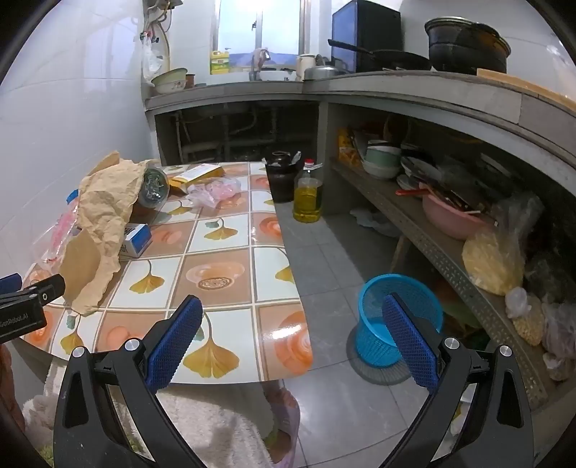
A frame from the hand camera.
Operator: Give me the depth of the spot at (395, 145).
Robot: 79.1 cm
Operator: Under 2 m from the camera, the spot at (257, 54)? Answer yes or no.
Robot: yes
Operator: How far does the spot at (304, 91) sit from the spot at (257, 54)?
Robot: 54.2 cm
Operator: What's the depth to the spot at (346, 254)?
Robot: 101.3 cm
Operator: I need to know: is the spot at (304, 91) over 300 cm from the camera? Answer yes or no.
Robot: no
